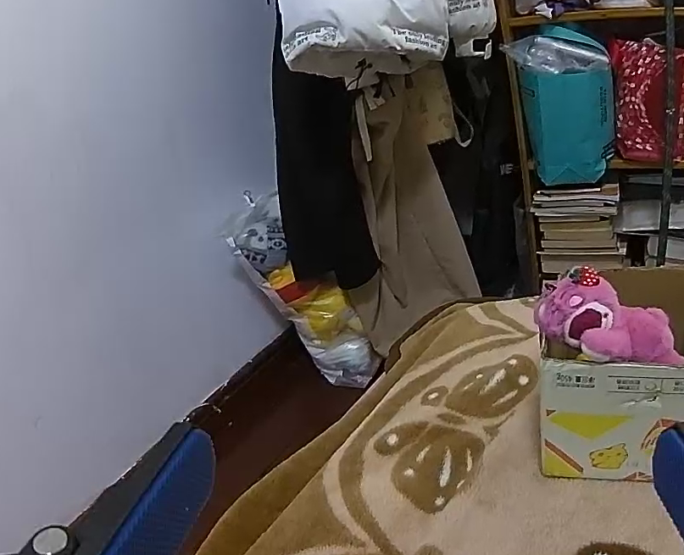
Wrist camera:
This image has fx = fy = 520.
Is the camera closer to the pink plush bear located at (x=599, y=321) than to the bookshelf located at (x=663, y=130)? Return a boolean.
true

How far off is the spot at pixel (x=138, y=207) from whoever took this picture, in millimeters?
Roughly 1028 mm from the viewpoint.

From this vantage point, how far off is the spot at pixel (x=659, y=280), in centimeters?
37.8 cm.

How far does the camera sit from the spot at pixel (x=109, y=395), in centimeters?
About 101.0 cm.

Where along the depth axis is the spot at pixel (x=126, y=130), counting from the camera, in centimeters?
About 98.3 cm.

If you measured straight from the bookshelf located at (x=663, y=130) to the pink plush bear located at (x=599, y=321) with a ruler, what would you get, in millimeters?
Best guess: 813 mm.

